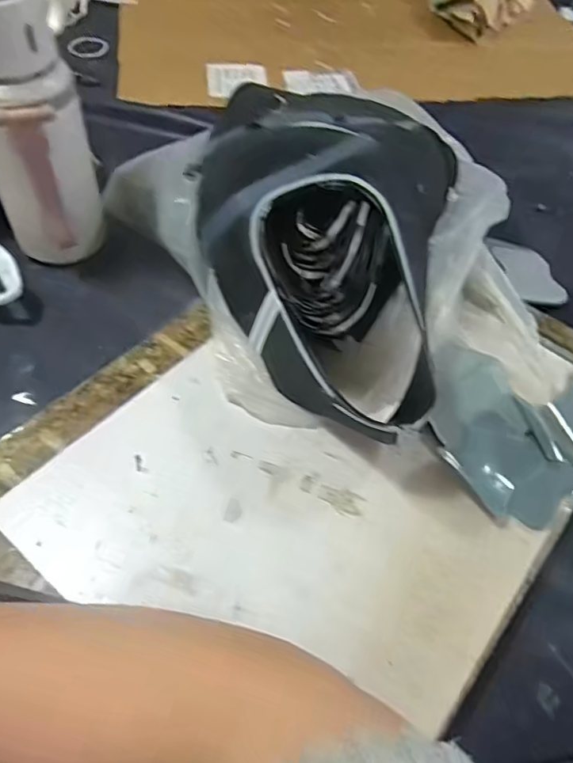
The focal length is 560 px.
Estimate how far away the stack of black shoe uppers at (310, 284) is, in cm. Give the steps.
Edges: (348, 94), (348, 427)
Real size ≈ 27.4 cm
Apparent size = 427 − 94 = 333 px
Depth = focal length × real size ÷ apparent size = 560 × 27.4 ÷ 333 = 46.1 cm
